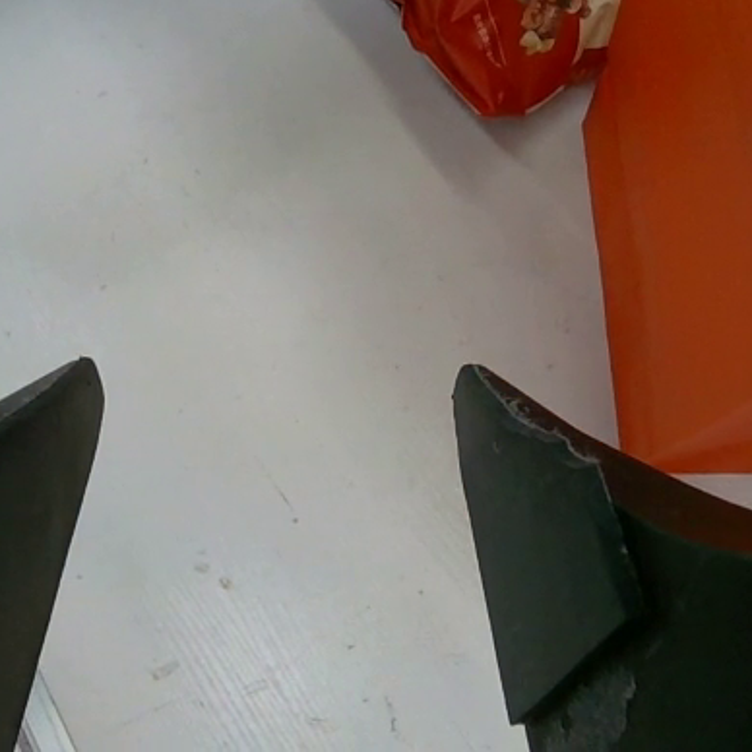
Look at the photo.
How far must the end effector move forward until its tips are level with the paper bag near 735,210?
8.1 centimeters
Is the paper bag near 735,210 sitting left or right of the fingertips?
right
